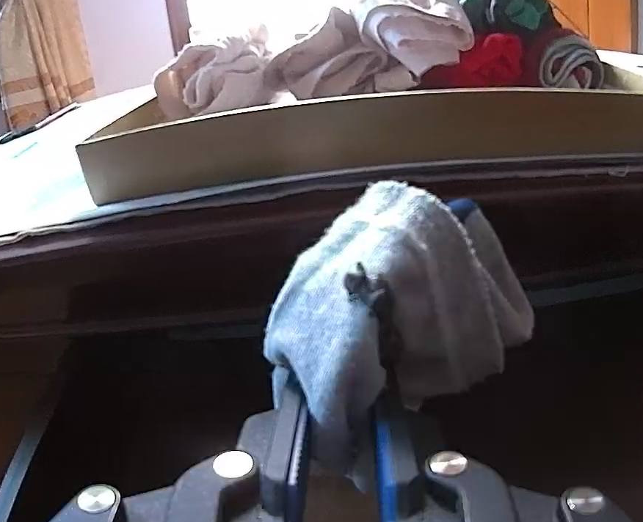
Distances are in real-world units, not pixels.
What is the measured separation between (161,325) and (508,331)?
144 mm

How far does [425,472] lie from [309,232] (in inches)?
4.15

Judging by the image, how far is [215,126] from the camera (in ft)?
0.554

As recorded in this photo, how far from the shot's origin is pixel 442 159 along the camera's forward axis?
0.172 meters

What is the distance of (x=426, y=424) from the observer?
9.1cm

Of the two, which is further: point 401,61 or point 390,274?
point 401,61

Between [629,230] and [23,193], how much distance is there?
329mm

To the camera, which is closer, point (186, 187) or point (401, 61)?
point (186, 187)

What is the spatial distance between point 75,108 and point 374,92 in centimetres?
58.7

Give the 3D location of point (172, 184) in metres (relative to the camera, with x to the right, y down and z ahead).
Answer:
(-0.063, -0.032, 0.181)

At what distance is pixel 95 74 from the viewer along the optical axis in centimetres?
103.7

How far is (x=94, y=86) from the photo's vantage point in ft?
3.406

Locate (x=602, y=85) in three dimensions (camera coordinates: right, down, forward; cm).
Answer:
(19.5, -12.4, 25.2)

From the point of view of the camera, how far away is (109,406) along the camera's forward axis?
22.9cm

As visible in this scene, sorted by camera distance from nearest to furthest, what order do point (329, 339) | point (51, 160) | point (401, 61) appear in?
point (329, 339)
point (401, 61)
point (51, 160)

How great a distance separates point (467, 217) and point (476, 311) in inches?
1.03

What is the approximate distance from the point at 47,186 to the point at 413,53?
9.10 inches

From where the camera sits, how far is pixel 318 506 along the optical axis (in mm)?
181

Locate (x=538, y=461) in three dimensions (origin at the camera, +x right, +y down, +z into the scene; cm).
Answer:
(11.8, 11.1, 20.8)

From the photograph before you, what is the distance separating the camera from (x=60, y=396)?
7.24 inches

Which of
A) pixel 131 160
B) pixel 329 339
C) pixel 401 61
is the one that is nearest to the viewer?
pixel 329 339

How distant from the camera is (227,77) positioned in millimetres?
251

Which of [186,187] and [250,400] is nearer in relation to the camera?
[186,187]
